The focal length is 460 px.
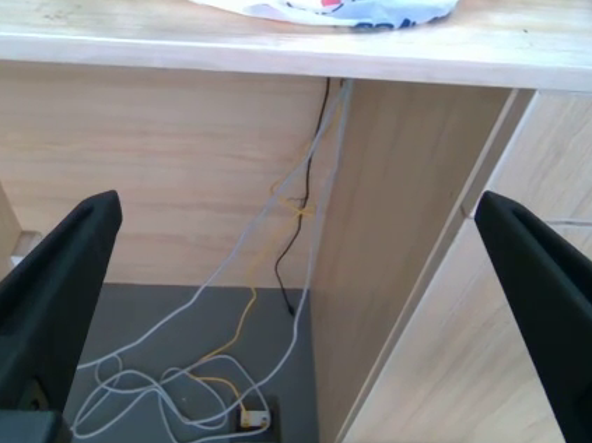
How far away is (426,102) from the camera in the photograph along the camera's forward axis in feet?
1.712

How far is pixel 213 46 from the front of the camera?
0.287 metres

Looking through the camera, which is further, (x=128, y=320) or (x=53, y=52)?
(x=128, y=320)

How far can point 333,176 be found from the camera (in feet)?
3.253

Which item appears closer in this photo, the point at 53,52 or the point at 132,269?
the point at 53,52

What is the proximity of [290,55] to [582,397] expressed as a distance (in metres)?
0.252

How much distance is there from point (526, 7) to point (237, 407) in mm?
970

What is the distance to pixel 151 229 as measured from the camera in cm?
112.3

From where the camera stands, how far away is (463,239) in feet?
1.450

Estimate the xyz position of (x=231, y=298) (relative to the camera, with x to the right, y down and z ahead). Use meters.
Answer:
(-0.175, 0.209, 1.255)

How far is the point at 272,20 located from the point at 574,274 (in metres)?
0.273

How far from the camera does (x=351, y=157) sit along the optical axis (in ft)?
2.782

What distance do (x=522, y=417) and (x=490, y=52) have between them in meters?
0.662

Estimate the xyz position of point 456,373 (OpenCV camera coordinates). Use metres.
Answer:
(0.218, 0.208, 0.650)

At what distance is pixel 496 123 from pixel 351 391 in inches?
21.86

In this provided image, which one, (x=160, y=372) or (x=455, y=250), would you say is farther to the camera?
(x=160, y=372)

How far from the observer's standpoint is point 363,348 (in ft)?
2.396

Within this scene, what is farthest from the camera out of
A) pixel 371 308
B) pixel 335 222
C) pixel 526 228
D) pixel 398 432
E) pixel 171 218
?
pixel 171 218

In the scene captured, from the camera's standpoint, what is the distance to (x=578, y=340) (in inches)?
3.71

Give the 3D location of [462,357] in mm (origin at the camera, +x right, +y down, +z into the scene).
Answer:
(214, 175, 614)

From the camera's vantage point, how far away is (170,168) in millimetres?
988

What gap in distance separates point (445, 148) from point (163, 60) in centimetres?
29.4

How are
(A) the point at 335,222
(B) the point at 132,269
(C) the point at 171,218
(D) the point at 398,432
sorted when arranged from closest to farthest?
1. (D) the point at 398,432
2. (A) the point at 335,222
3. (C) the point at 171,218
4. (B) the point at 132,269
